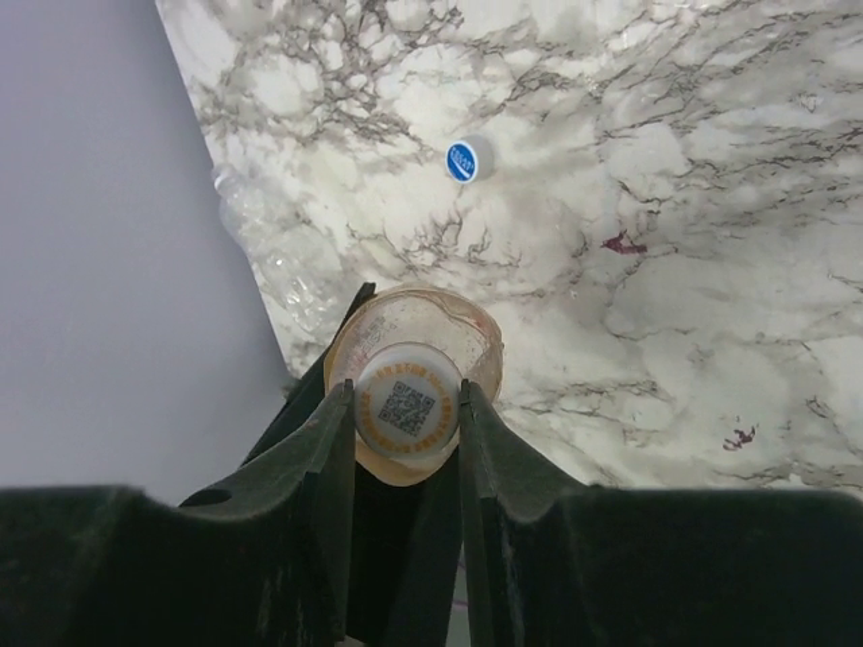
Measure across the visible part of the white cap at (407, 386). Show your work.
Physical span ~ 3.1 cm
Edge pixels: (407, 343), (407, 458)
Apparent span = 458 - 343 = 115 px
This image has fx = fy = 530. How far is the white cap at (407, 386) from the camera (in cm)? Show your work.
Depth = focal length * physical span / apparent span = 530 * 3.1 / 115 = 14.3 cm
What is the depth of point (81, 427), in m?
0.622
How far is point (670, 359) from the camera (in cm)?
32.2
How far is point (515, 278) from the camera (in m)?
0.382
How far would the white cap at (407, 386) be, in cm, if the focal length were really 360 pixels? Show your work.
Depth = focal length * physical span / apparent span = 360 * 3.1 / 115 = 9.7 cm
